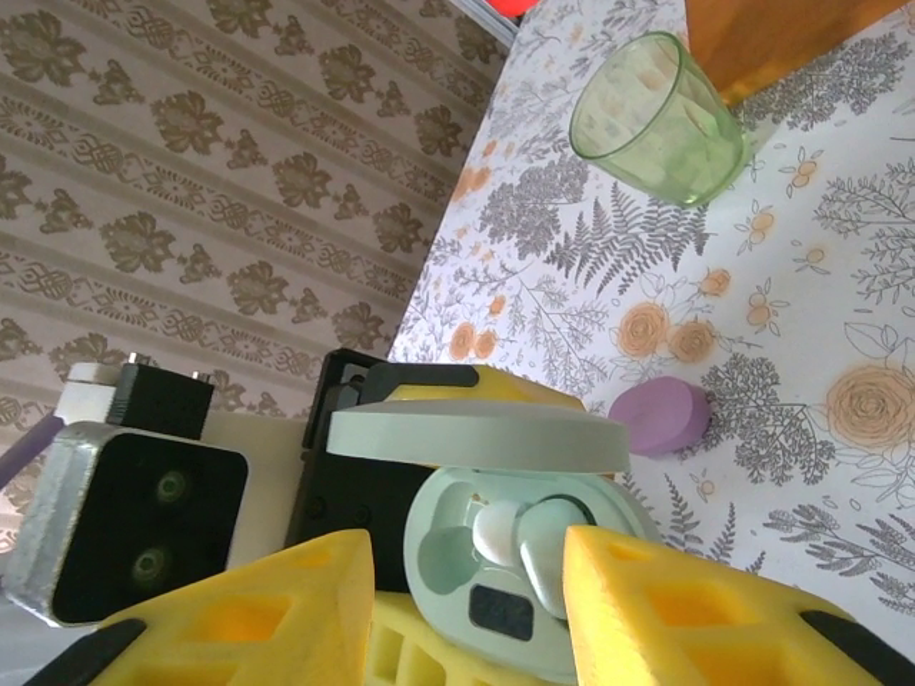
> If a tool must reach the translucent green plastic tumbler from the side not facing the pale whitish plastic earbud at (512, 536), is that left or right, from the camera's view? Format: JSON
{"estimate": "right"}
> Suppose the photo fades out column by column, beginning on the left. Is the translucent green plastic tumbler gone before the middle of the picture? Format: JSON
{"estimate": "no"}
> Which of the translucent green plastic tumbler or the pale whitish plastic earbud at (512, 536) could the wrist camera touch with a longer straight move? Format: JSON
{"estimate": "the translucent green plastic tumbler"}
